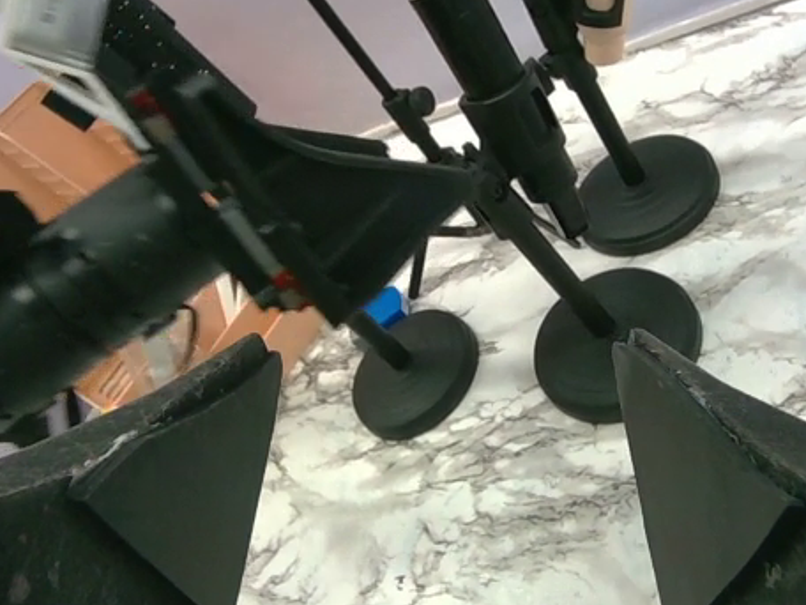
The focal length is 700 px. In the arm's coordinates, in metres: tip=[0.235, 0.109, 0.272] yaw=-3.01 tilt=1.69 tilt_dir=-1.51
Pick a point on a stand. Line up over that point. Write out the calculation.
Stand: pixel (653, 190)
Where the gripper would land: below the picture
Gap right in the picture ≈ 0.022 m
Gap up in the picture ≈ 0.313 m
Picture right, in the arm's axes = (cos(yaw), sin(yaw)) = (cos(-3.01), sin(-3.01)) = (-0.991, -0.131)
Picture up, in the arm's axes = (-sin(yaw), cos(yaw)) = (0.131, -0.991)
Move = gap right × picture right + gap up × picture up = 0.022 × (-0.991, -0.131) + 0.313 × (0.131, -0.991) = (0.019, -0.313) m
Goal = tip + move = (0.235, 0.109) + (0.019, -0.313) = (0.254, -0.204) m
Length of the move = √(0.019² + (-0.313)²) = 0.314 m
Lined up before moving (within 0.02 m)? 0.314 ≥ 0.02, so no
